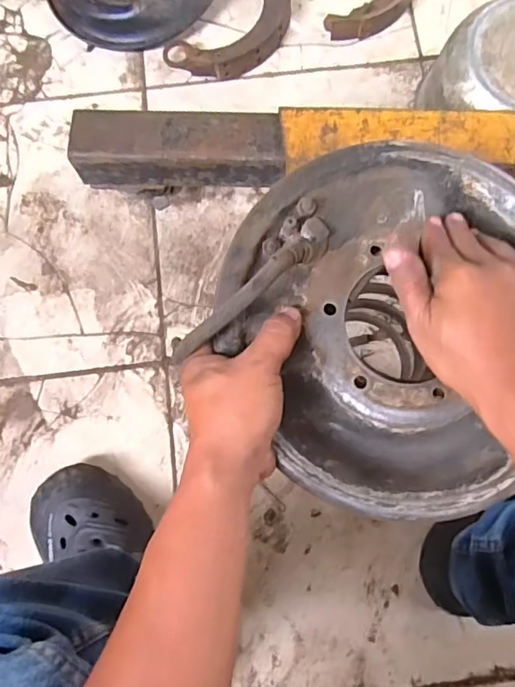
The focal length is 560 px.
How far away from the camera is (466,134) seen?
1.901ft

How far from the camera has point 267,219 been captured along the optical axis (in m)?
0.40

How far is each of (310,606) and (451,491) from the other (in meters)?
0.34

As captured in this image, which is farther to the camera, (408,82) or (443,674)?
(408,82)

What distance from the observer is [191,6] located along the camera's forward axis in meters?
0.77

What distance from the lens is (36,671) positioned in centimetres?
29.2

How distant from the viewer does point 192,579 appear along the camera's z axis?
29.7 cm

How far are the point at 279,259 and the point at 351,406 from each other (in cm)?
11.8

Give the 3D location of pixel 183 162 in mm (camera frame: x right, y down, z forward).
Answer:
(-79, -195, 597)

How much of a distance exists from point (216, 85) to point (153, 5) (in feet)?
0.45

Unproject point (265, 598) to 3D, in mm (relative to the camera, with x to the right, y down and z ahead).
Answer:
(10, 293, 647)

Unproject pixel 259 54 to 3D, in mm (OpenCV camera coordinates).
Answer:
(2, -405, 769)

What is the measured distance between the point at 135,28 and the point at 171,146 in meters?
0.30

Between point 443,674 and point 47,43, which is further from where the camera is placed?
point 47,43

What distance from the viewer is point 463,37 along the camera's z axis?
652mm

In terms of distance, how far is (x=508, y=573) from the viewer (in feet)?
1.71

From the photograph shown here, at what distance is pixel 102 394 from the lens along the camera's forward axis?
2.330 feet

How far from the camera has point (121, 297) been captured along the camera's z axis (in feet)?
2.40

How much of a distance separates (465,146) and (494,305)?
0.33m

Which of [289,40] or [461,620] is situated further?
[289,40]

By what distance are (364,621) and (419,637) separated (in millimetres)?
66
